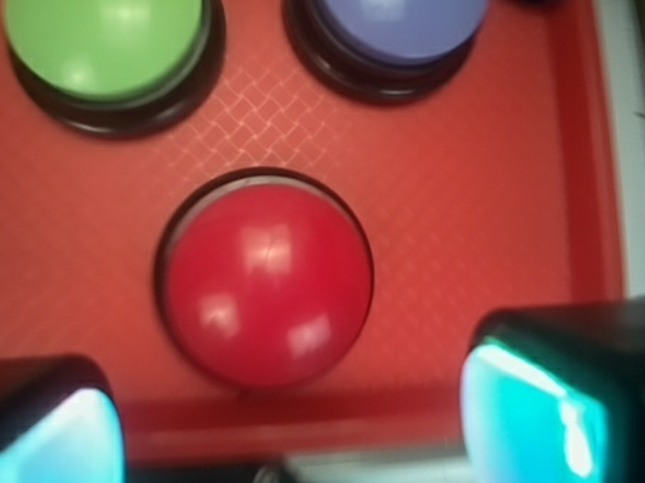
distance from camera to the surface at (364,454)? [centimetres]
19.9
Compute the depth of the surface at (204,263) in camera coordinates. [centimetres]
15.8
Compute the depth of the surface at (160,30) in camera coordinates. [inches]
6.3
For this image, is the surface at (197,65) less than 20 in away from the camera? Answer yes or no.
Yes
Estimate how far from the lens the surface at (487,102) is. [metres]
0.220
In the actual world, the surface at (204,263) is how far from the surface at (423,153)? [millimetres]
111
